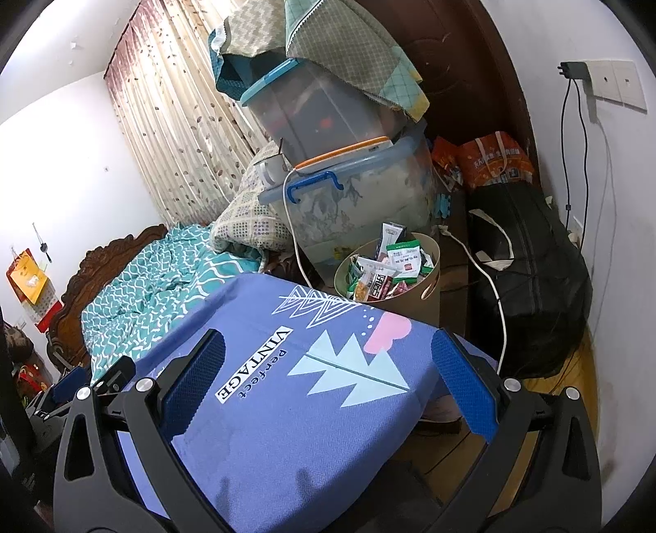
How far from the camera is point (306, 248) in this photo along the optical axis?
78.5cm

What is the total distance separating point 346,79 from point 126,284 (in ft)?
6.92

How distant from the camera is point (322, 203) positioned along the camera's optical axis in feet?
2.12

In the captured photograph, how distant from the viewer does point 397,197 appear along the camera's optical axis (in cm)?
56.7

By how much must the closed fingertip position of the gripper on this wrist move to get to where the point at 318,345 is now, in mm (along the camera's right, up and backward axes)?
(-15, -82, -221)

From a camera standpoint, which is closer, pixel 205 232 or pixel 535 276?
pixel 535 276

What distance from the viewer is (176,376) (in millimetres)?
73

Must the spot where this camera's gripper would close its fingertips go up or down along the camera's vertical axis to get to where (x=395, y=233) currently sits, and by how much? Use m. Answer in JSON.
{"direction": "up", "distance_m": 0.097}

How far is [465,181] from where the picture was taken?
1042 mm

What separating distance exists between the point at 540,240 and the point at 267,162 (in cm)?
82.8

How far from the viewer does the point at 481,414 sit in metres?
0.06

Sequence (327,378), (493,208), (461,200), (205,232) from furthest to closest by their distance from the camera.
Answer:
(205,232) → (461,200) → (493,208) → (327,378)

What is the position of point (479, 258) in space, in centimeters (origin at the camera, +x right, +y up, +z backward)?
(44.3, 1.3, -64.7)

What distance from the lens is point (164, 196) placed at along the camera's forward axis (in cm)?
208.4

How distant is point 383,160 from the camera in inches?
20.16

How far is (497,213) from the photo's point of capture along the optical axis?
0.70m

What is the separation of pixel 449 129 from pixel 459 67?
0.35m

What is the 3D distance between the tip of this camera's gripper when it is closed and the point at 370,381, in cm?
16.8

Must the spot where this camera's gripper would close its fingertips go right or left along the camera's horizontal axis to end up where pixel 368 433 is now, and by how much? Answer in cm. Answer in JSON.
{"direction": "right", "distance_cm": 3.9}

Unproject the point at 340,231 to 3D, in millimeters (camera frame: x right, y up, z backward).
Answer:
(32, 86, -685)

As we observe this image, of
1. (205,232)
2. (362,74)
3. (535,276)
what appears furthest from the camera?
(205,232)

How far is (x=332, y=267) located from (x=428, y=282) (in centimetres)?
43.2

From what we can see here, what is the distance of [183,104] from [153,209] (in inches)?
51.03

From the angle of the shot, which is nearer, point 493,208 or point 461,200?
point 493,208

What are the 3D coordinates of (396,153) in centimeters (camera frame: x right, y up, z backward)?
(14.8, 23.7, -49.5)

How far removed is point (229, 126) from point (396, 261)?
1.43m

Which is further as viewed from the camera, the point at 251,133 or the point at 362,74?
the point at 251,133
